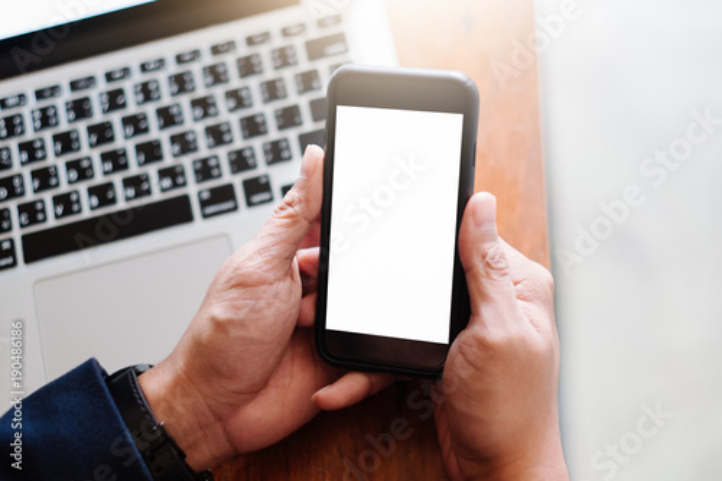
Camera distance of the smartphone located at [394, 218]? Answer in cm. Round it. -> 40 centimetres
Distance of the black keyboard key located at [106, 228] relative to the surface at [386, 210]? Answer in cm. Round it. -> 14 centimetres
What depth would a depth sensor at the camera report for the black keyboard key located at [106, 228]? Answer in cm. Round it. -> 43 centimetres
